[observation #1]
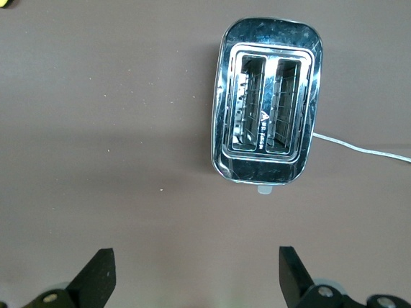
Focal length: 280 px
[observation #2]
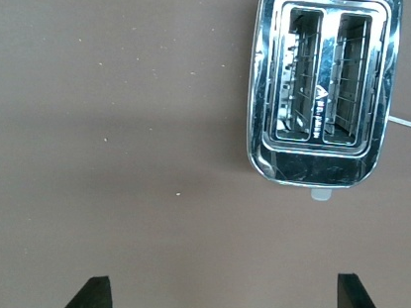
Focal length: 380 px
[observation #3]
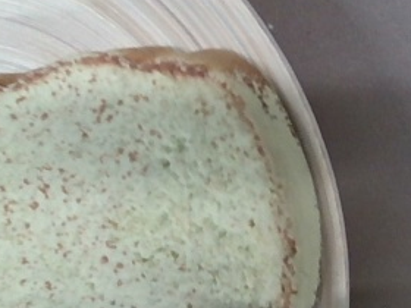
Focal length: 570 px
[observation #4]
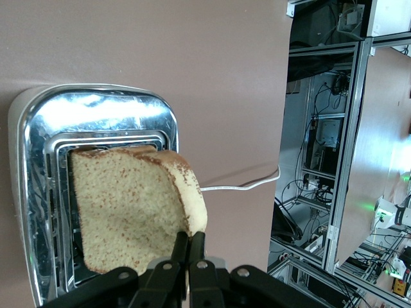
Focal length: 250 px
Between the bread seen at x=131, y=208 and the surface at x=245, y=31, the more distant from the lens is the surface at x=245, y=31.
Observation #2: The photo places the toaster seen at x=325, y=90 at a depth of forty centimetres.
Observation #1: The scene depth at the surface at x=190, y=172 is sixty-two centimetres.
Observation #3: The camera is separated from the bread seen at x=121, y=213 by nineteen centimetres.
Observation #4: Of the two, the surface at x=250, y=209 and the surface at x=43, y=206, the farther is the surface at x=250, y=209.
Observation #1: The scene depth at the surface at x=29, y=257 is sixty-eight centimetres.
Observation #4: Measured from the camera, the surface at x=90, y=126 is twenty-two centimetres away.
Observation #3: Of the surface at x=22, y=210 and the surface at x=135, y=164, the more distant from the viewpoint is the surface at x=22, y=210.
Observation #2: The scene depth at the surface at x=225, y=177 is sixty-two centimetres.
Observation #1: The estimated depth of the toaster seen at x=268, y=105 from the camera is forty-one centimetres.
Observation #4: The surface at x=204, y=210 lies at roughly sixteen centimetres from the camera.
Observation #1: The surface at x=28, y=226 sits sixty-six centimetres from the camera.
